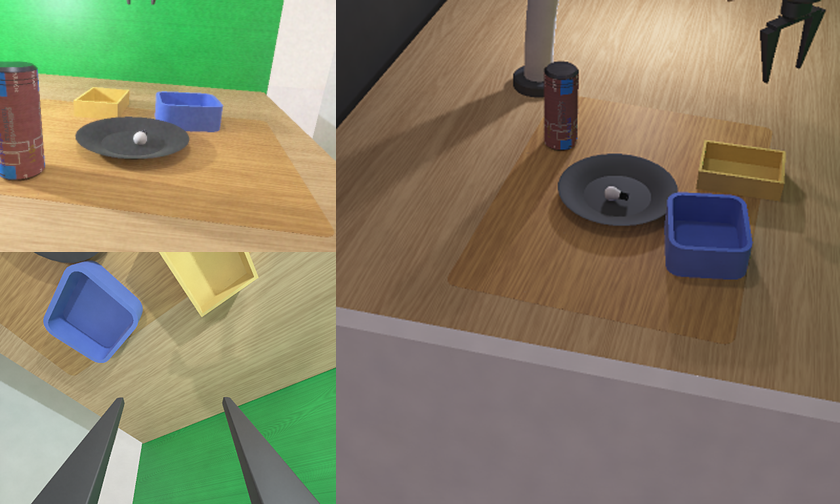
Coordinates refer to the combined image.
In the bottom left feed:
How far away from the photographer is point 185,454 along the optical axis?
448 mm

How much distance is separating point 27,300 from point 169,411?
0.368 meters

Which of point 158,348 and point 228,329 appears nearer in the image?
point 228,329

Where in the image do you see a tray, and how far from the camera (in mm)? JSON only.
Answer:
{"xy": [92, 311], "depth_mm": 289}

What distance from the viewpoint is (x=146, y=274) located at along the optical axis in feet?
0.830

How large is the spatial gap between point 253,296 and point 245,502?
1.163 ft

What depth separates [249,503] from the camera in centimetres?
30.1

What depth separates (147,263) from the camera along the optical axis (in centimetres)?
24.5

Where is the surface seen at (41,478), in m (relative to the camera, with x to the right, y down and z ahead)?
(-0.345, 0.275, 0.463)

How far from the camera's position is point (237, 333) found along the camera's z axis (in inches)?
12.17

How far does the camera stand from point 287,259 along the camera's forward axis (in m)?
0.236

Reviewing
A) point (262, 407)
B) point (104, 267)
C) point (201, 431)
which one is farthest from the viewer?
point (201, 431)

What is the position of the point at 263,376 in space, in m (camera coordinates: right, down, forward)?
(0.208, -0.004, 0.370)

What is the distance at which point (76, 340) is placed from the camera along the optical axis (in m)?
0.290

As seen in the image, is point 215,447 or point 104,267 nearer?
point 104,267

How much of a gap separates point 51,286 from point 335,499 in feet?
1.745

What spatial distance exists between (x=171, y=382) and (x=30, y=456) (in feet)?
1.455

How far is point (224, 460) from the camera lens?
14.75 inches
